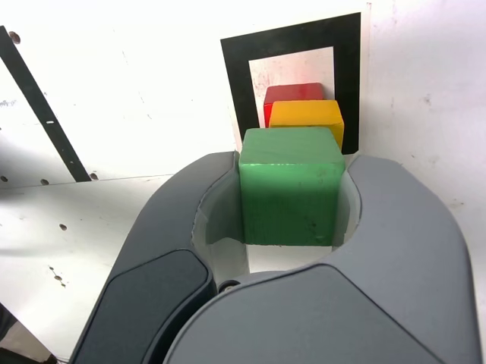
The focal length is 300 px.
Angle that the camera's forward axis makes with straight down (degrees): 35
